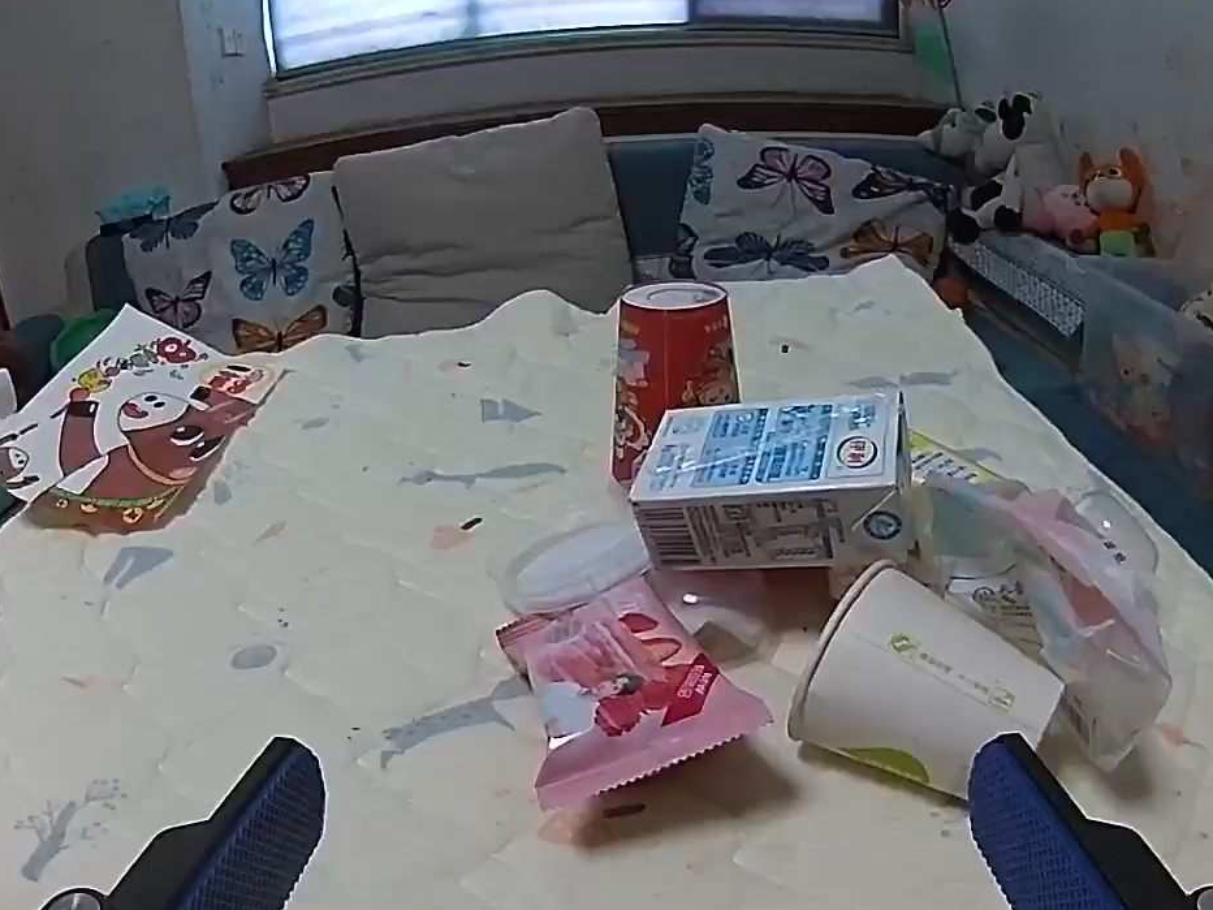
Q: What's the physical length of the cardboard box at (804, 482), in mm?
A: 108 millimeters
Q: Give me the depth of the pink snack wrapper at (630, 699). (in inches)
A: 10.2 inches
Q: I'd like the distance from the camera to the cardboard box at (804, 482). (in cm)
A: 29.2 centimeters
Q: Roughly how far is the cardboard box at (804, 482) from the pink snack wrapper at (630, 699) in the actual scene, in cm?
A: 10.2 centimeters
